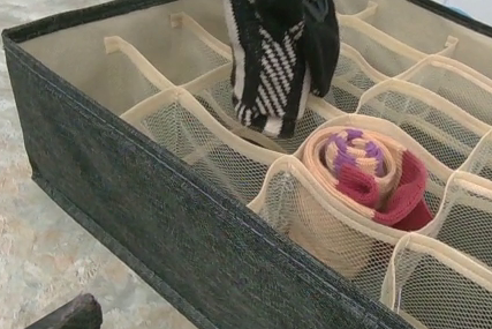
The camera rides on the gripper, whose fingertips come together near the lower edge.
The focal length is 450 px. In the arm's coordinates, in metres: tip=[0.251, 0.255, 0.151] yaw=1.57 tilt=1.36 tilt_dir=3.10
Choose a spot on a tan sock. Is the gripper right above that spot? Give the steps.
Tan sock: pixel (369, 176)
Where the gripper would land: below the image
Offset right in the image: about 0.044 m
Offset up in the image: about 0.115 m
Image right, in the arm's axes = (cos(yaw), sin(yaw)) = (cos(1.57), sin(1.57)) = (0.001, 1.000)
Image up, in the arm's axes = (-sin(yaw), cos(yaw)) = (-1.000, 0.001)
Move = offset right * image right + offset up * image up = 0.044 * (0.001, 1.000) + 0.115 * (-1.000, 0.001) = (-0.115, 0.044) m
Goal = tip + move = (0.251, 0.255) + (-0.115, 0.044) = (0.136, 0.299) m
Distance to move = sqrt((-0.115)^2 + 0.044^2) = 0.123 m
Lined up (within 0.02 m)? 0.123 >= 0.02, so no
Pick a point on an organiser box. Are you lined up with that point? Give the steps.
Organiser box: pixel (182, 248)
Where the gripper would land: below the image
Offset right in the image: about -0.042 m
Offset up in the image: about 0.090 m
Image right, in the arm's axes = (cos(yaw), sin(yaw)) = (cos(1.57), sin(1.57)) = (0.001, 1.000)
Image up, in the arm's axes = (-sin(yaw), cos(yaw)) = (-1.000, 0.001)
Move = offset right * image right + offset up * image up = -0.042 * (0.001, 1.000) + 0.090 * (-1.000, 0.001) = (-0.090, -0.042) m
Goal = tip + move = (0.251, 0.255) + (-0.090, -0.042) = (0.161, 0.213) m
Distance to move = sqrt((-0.090)^2 + (-0.042)^2) = 0.099 m
Lined up (within 0.02 m)? 0.099 >= 0.02, so no
